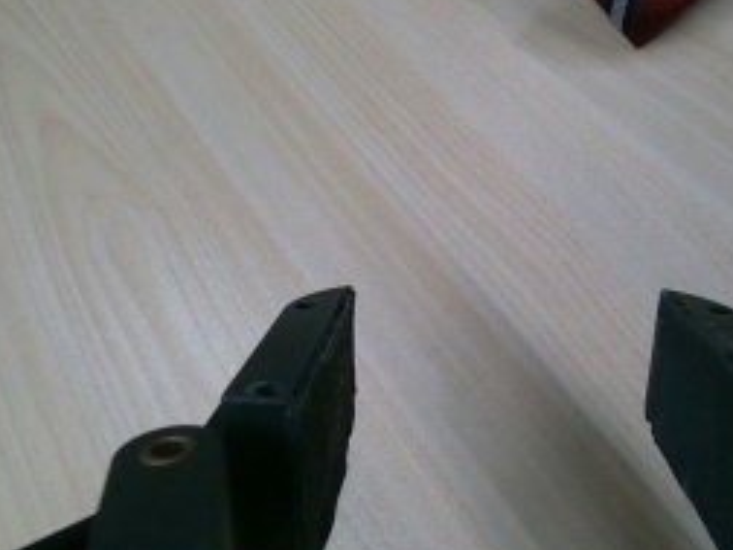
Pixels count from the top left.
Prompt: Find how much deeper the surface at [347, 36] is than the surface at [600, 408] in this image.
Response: My estimate is 57 mm.

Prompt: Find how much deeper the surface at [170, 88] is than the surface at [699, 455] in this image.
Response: My estimate is 122 mm.

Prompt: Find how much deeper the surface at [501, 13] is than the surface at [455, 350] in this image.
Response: My estimate is 28 mm.

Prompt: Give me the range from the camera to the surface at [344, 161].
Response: The surface at [344, 161] sits about 171 mm away.

